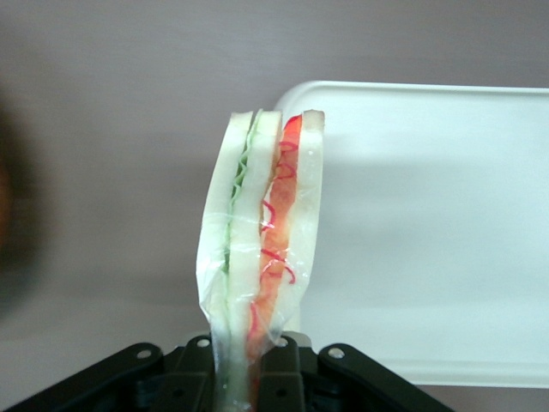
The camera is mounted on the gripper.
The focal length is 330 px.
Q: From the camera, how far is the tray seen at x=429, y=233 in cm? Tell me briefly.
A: Roughly 28.3 centimetres from the viewpoint.
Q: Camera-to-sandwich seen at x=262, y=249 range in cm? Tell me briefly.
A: 11.7 centimetres.
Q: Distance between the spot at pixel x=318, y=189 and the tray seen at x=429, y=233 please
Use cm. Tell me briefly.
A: 19.7 centimetres
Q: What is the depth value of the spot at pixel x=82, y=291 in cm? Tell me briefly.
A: 30.0 centimetres, roughly.
